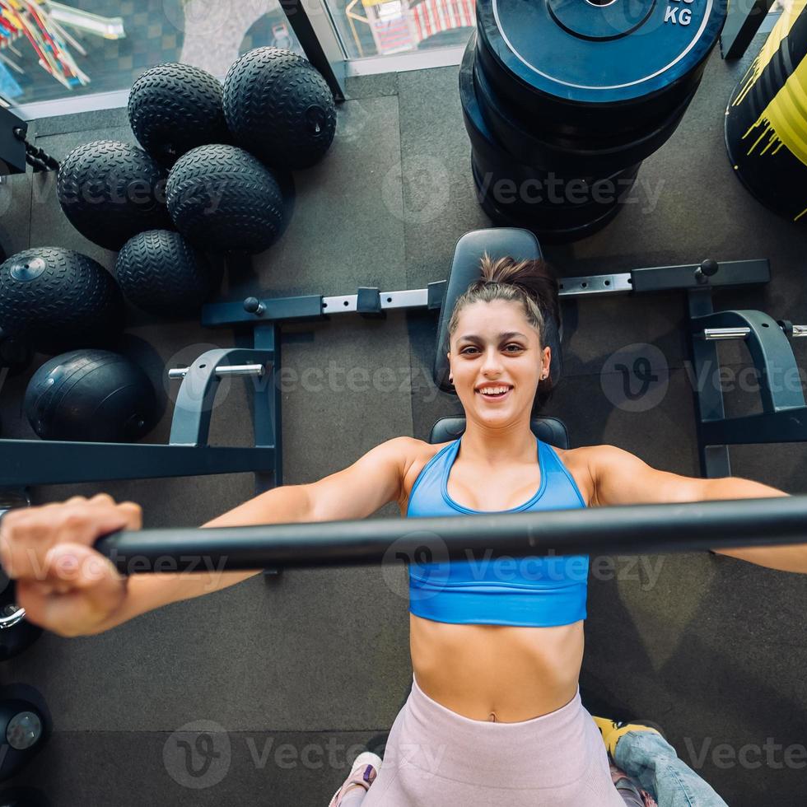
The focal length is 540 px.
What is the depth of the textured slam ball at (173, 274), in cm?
171.1
